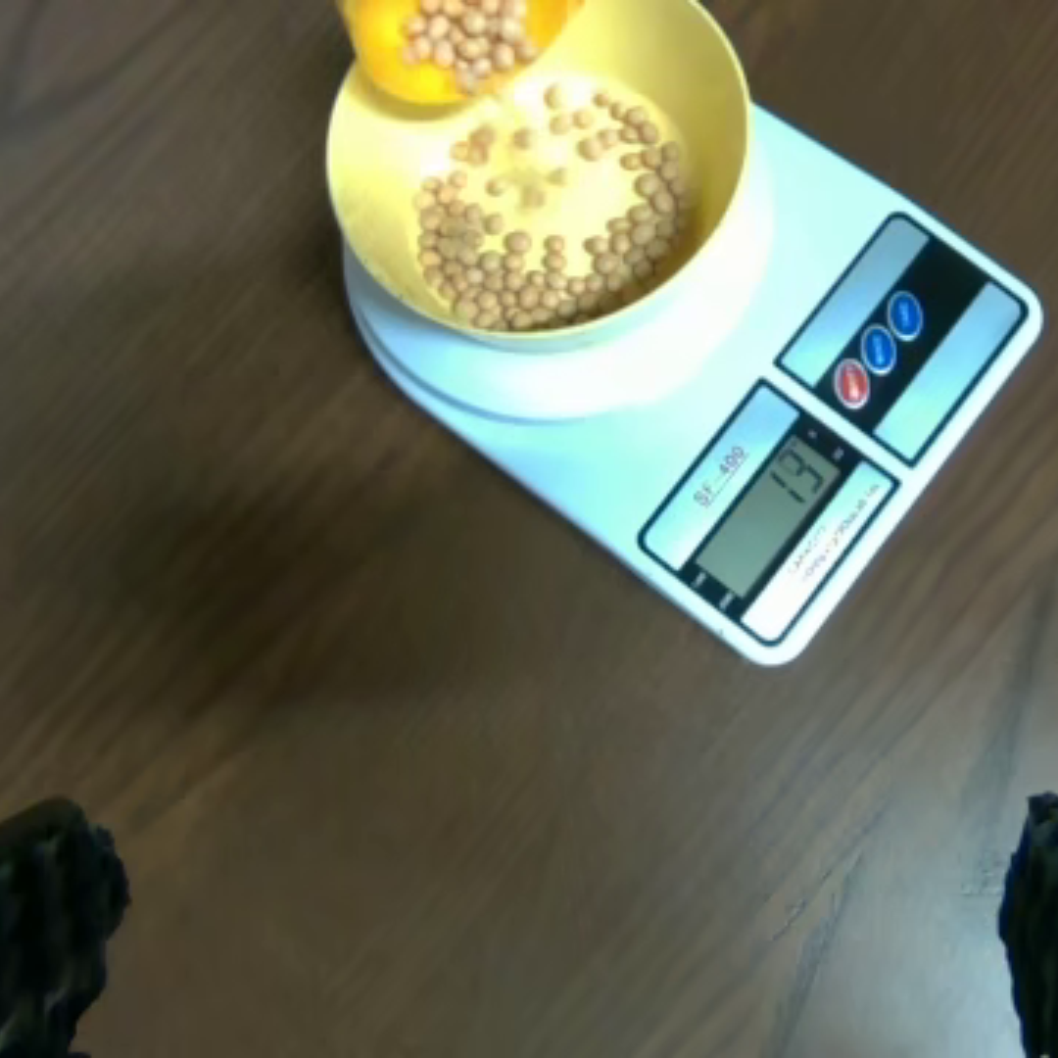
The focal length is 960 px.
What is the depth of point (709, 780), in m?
0.30
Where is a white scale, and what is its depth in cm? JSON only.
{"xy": [733, 439], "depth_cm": 30.3}
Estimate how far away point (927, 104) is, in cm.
34.2
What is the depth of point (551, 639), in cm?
31.6
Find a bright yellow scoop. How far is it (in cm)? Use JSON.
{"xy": [421, 83], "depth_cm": 26.2}
